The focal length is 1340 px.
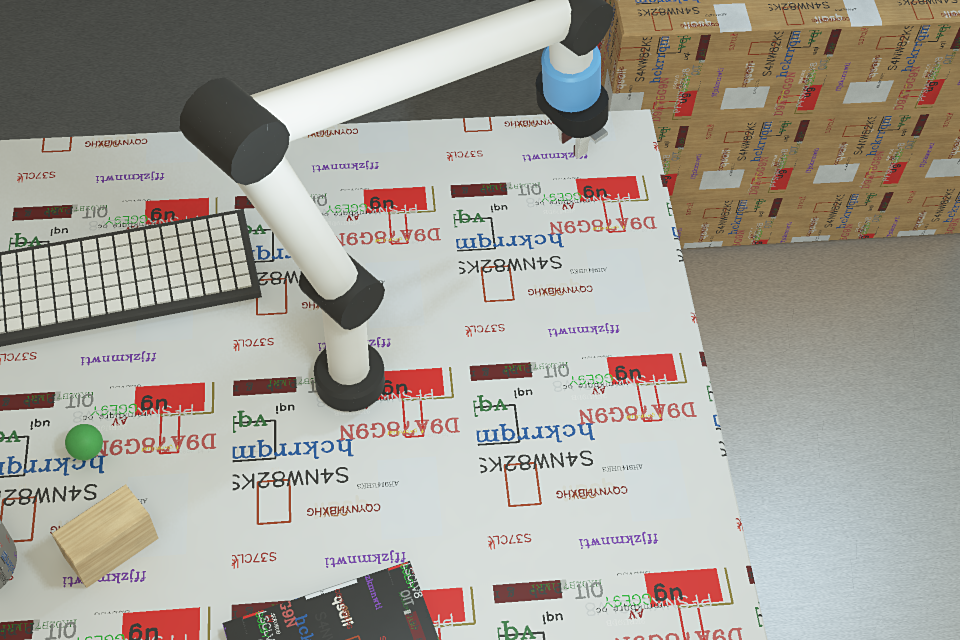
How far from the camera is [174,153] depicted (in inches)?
67.88

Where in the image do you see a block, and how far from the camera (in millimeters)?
(105, 535), 1361 millimeters

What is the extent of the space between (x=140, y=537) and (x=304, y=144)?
582mm

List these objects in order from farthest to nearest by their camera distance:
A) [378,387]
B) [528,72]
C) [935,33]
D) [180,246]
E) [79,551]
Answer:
[528,72], [935,33], [180,246], [378,387], [79,551]

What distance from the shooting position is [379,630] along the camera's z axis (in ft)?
4.461

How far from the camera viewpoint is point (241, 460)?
1482mm

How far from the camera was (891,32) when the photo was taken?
2370mm

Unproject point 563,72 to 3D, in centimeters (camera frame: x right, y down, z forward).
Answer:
(8.9, -26.2, 142.4)

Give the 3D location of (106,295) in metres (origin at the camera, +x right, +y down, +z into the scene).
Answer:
(-0.439, -0.029, 1.577)

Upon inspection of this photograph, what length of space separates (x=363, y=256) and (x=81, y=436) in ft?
1.320

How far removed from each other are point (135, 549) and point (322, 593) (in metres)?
0.205

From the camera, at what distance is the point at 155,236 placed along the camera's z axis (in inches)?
64.09

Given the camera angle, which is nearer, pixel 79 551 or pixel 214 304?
pixel 79 551

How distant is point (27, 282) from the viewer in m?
1.584

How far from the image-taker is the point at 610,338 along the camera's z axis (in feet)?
5.211

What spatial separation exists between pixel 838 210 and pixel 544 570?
1606 millimetres

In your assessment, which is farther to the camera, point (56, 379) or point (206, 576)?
point (56, 379)

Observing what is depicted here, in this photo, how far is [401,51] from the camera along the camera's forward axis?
1195 millimetres
